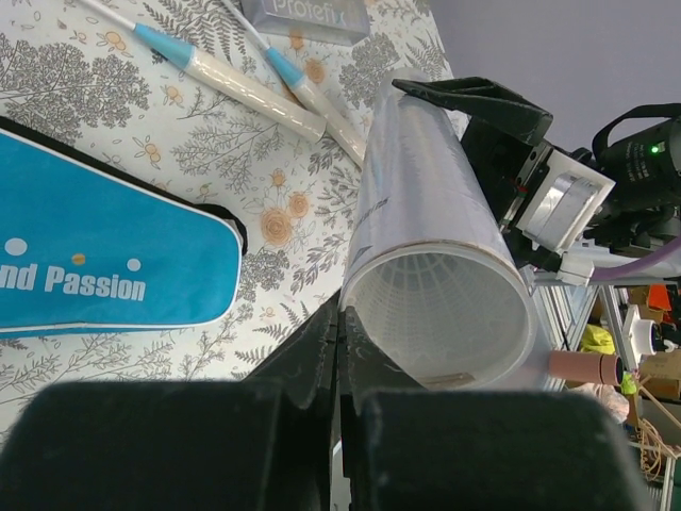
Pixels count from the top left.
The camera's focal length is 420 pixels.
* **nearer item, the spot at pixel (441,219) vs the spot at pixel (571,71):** The spot at pixel (441,219).
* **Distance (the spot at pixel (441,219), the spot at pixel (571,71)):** 71cm.
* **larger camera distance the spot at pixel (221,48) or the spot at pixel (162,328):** The spot at pixel (221,48).
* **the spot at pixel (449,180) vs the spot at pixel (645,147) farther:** The spot at pixel (645,147).
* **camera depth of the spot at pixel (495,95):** 32cm.
